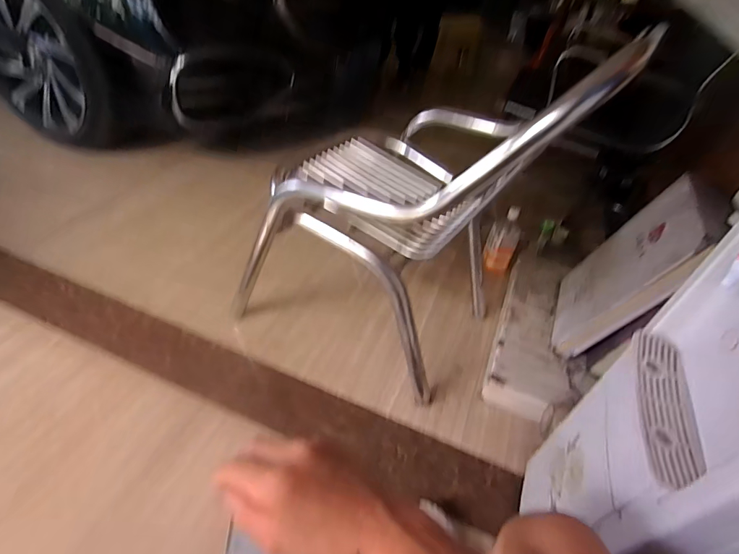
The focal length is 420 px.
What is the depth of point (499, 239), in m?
1.249
